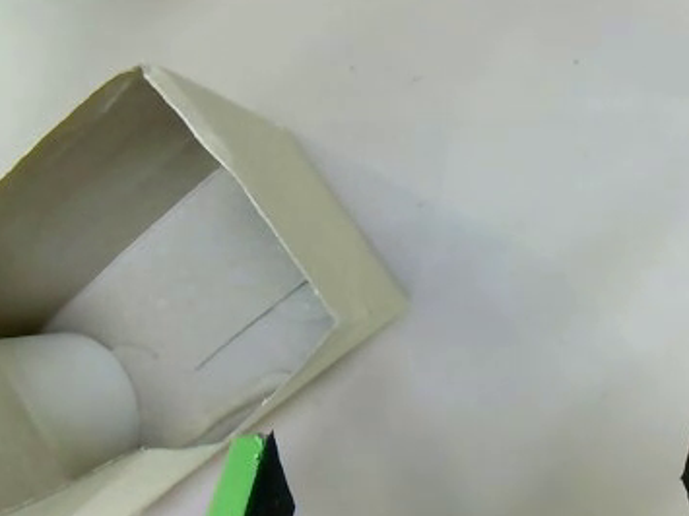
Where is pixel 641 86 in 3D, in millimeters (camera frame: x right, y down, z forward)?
(102, -61, 225)

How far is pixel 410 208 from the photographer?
248 mm

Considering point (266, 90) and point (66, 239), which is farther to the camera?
point (266, 90)

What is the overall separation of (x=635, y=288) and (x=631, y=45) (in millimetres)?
86

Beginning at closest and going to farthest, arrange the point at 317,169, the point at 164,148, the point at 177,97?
the point at 177,97
the point at 164,148
the point at 317,169

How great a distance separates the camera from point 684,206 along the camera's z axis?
8.64 inches

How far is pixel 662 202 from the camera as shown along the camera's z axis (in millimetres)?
222

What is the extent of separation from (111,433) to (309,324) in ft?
0.29

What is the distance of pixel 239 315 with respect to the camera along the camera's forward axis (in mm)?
265

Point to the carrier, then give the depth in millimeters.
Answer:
[117,291], 282 millimeters

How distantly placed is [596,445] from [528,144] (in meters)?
0.11

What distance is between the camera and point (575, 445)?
0.746 ft

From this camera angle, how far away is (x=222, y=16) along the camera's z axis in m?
0.27

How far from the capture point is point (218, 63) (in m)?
0.27

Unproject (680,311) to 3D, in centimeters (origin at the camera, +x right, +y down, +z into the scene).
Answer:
(11.3, 1.8, 21.9)

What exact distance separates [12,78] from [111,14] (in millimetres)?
62

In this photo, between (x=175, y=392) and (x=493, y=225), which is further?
(x=175, y=392)

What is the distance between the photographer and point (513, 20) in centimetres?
24.0
